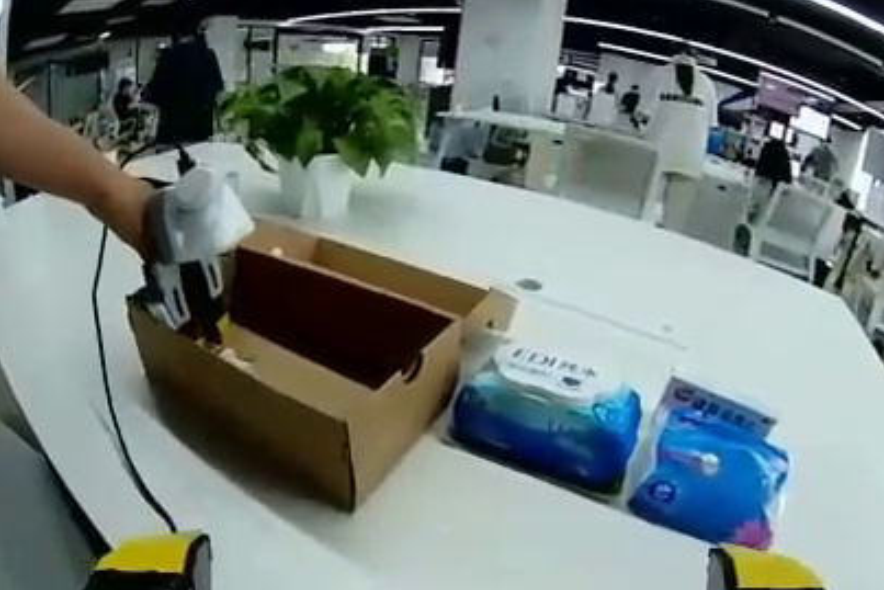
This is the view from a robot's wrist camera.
[request] If you slide a sheet of paper down over the printed photo from its top edge, which of the blue tissue pack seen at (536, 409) or the potted plant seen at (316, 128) gets hidden first?
[reply] The potted plant
[request] For a loop over y counting down from height-1 in top-left-origin pixel coordinates, which is reached first, the blue tissue pack or the potted plant?
[reply] The blue tissue pack
[request] If this photo were rotated 90 degrees clockwise, would the blue tissue pack end up above or below the potted plant?
[reply] Below
[request] Scanning the image like a line of Arabic text, which would you come to first, the blue tissue pack or the potted plant?
[reply] The blue tissue pack
[request] If a photographer sorted just the potted plant and the blue tissue pack into near and far layers, would the blue tissue pack go in the background or the foreground?
[reply] The foreground
